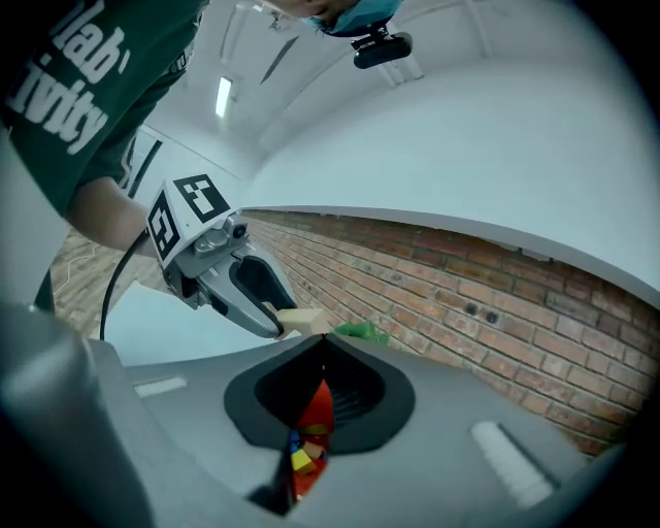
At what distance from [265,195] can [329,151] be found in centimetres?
119.0

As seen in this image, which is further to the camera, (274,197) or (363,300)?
(274,197)

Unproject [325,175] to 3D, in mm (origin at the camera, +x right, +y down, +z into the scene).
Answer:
(-30, -601, 1026)

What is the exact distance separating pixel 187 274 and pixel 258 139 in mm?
4562

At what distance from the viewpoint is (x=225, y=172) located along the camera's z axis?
316.3cm

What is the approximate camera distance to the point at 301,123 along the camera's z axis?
229.9 centimetres

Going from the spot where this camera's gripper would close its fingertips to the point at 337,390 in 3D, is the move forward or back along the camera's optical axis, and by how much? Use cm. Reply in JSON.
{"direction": "back", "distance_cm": 1.9}

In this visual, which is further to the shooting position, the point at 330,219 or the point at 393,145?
the point at 330,219

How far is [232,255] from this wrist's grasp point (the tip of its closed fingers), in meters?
0.139

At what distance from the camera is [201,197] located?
12.4 cm

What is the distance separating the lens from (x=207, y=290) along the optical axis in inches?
5.26

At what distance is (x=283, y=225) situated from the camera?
1500 millimetres

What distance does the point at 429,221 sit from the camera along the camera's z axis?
0.509 meters

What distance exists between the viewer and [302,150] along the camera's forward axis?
5.377 ft

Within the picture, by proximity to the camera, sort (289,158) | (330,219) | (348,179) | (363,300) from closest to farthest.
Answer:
(363,300) < (348,179) < (330,219) < (289,158)

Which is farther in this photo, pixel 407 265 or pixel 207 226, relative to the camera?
pixel 407 265

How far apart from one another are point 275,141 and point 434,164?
3889mm

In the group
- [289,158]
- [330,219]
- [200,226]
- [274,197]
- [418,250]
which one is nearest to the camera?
[200,226]

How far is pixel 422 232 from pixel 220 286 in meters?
0.676

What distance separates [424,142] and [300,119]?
277.2 cm

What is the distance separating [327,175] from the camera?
3.307ft

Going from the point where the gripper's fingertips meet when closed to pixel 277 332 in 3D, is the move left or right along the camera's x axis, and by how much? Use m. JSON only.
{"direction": "left", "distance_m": 0.046}

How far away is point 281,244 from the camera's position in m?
1.384

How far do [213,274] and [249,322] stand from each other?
60mm

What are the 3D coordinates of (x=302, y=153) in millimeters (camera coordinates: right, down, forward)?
(-313, -1249, 1591)

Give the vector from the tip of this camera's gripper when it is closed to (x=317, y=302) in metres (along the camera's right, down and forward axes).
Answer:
(-0.063, 0.183, 0.749)

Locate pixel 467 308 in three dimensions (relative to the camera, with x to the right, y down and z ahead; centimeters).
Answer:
(45.0, 15.8, 39.9)
